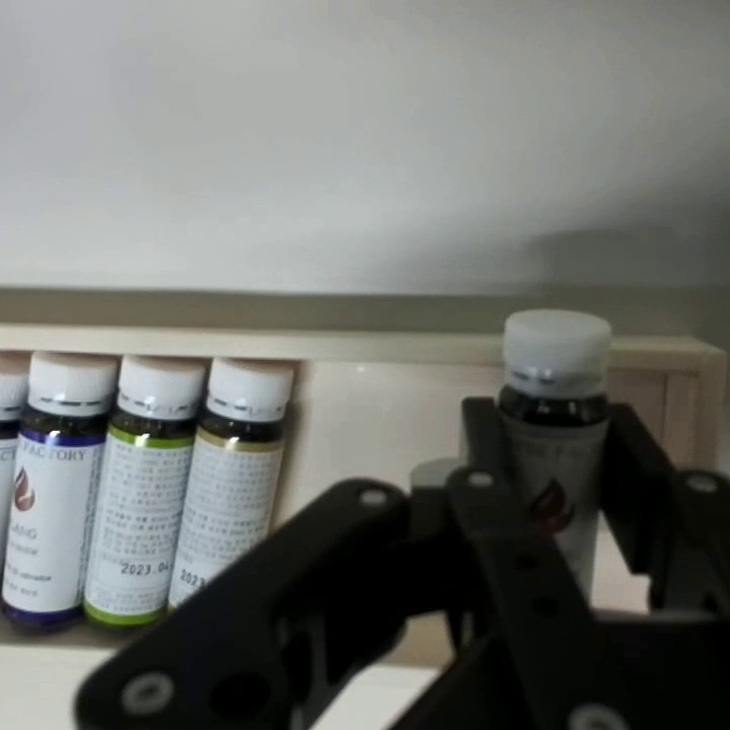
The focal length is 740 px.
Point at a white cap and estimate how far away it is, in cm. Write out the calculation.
Location: (557, 349)
Edge pixels: (502, 349), (608, 359)
Size in the image = √((608 − 502)² + (359 − 349)²) = 106 px
Actual size ≈ 2.2 cm
Depth = focal length × actual size ÷ size in the image = 740 × 2.2 ÷ 106 = 15.4 cm
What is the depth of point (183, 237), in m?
0.212
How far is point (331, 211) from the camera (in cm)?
20.7
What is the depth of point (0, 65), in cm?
20.9
